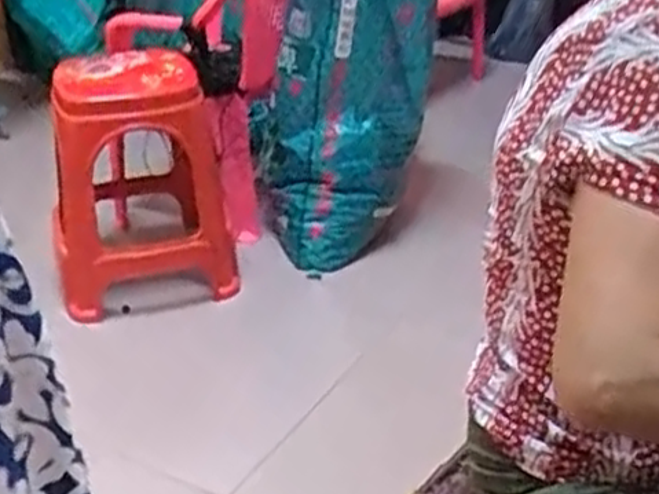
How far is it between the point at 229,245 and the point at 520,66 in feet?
3.617

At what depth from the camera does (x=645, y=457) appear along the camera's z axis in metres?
0.743

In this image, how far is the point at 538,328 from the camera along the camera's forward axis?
2.539 feet

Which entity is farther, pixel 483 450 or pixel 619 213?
pixel 483 450

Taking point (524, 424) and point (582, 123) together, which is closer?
point (582, 123)

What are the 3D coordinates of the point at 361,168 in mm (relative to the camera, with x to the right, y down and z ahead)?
(60, -148, 1756)

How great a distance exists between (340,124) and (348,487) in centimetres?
69.1

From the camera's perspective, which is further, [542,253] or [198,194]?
[198,194]

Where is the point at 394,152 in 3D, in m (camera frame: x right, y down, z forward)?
(0.123, -0.181, 1.771)

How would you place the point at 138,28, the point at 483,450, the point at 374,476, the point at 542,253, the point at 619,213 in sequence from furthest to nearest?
the point at 138,28, the point at 374,476, the point at 483,450, the point at 542,253, the point at 619,213

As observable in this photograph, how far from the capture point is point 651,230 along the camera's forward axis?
62.7 cm

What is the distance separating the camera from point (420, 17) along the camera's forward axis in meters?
1.733

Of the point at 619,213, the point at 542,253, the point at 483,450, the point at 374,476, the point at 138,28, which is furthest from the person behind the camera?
the point at 138,28

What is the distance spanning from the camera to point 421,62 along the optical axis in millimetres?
1765

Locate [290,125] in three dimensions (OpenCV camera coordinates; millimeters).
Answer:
(-75, -235, 1796)

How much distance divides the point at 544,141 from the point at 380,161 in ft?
3.495

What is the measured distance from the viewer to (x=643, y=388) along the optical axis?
0.616 meters

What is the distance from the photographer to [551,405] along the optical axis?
2.567ft

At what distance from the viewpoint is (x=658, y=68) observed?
24.54 inches

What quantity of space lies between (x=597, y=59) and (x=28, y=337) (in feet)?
1.789

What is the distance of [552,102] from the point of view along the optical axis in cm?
71.7

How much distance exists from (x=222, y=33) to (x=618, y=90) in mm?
1312

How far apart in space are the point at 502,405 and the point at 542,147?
23.9 cm
